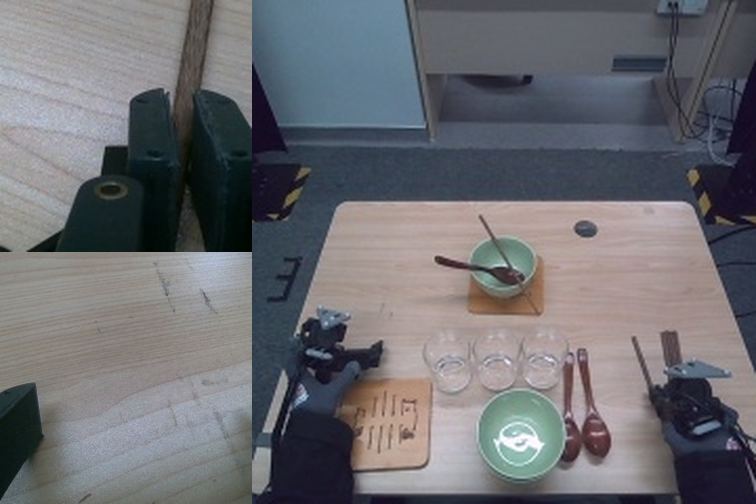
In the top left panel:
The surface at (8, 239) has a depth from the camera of 11 cm.
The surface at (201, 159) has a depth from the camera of 9 cm.
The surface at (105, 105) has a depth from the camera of 12 cm.
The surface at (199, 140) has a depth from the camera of 9 cm.
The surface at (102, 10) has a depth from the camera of 13 cm.
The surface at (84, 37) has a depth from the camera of 13 cm.
